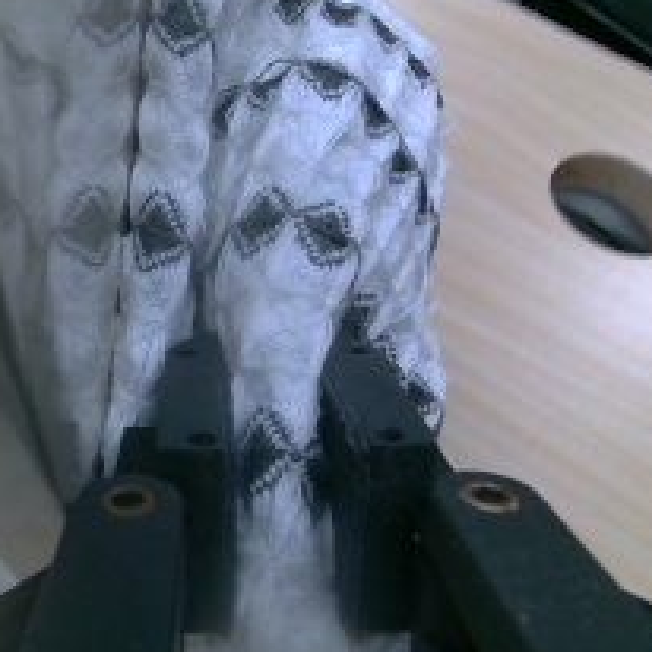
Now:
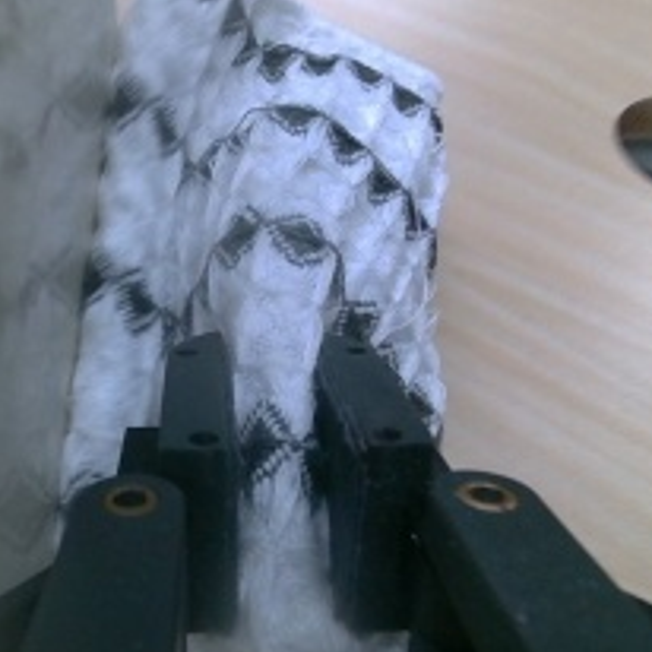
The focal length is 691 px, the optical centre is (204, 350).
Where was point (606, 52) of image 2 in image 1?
[547, 102]
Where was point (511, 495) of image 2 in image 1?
on the gripper
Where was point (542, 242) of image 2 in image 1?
[485, 277]
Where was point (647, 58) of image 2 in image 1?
[580, 110]
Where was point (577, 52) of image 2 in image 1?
[523, 101]
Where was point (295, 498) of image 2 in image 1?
[296, 511]
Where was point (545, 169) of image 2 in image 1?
[490, 211]
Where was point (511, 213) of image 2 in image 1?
[460, 250]
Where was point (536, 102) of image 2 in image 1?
[485, 147]
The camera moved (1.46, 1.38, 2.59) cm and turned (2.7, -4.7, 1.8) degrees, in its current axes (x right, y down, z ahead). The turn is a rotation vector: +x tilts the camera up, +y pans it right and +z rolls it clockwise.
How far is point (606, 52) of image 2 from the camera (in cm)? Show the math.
Match in image 1: (547, 102)
Lens distortion: small
Corrected for the turn = (547, 102) rotated by (-2.7, 4.7, -1.8) degrees = (607, 116)
Disparity in y = 116 - 52 = 64 px
Pixels from centre = 116 - 350 = -234 px
Depth = (focal length * move down - pixels from centre * move ahead) / disparity = (691 * 1.38 - (-234) * 2.59) / 64 = (953.58 - (-606.06)) / 64 = 1559.64 / 64 = 24.4 cm
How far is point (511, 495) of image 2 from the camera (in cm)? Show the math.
Match in image 1: it moves with the camera, so can't triangulate
Depth: about 7.0 cm
